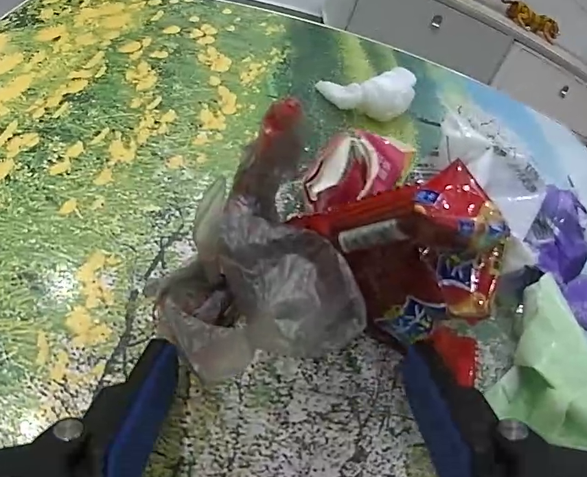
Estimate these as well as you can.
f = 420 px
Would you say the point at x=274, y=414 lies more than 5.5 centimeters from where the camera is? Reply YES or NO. YES
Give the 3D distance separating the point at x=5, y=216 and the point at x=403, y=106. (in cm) 23.3 centimeters
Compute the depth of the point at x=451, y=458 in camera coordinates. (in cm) 7.4 centimeters
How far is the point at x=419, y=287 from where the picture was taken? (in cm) 13.1 centimeters
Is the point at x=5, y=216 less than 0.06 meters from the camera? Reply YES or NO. NO
